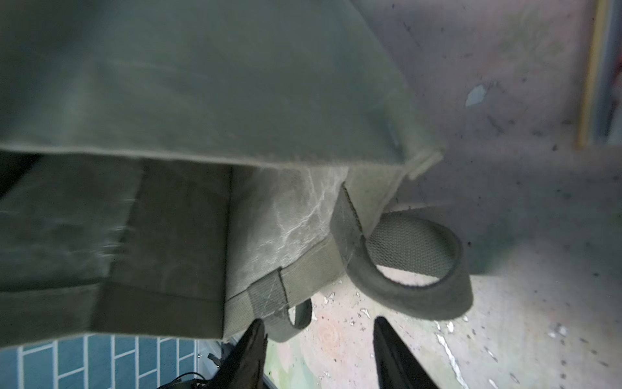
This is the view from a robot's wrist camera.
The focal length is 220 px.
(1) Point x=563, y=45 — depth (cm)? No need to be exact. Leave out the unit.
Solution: 11
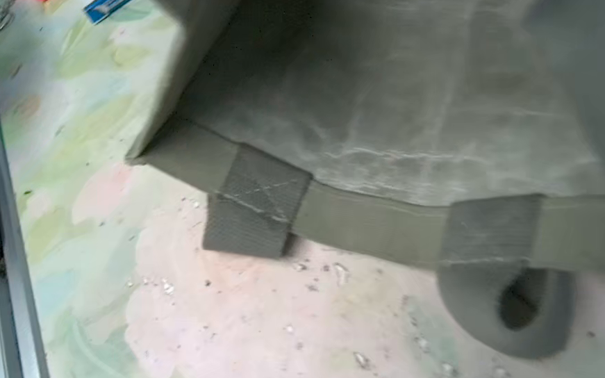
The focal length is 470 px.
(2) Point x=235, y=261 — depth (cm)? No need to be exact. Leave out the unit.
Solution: 24
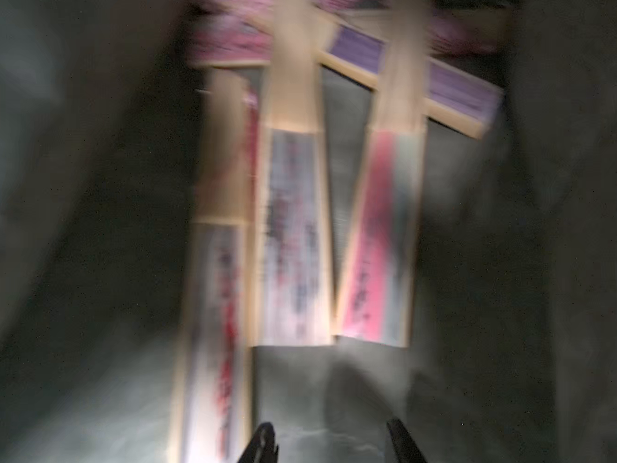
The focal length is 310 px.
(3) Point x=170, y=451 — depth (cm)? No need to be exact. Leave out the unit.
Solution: 13
